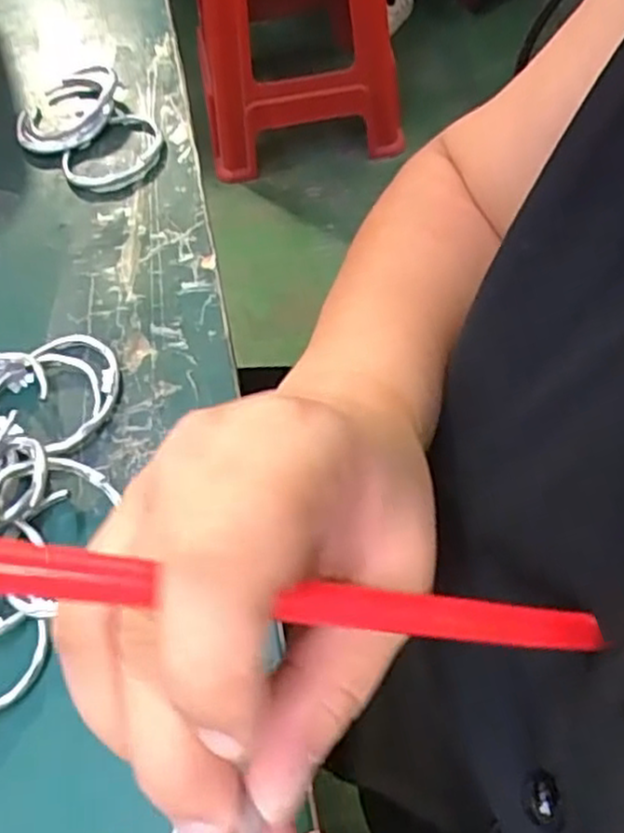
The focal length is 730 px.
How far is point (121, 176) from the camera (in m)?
0.461
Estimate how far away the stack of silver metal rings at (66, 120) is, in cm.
48.3
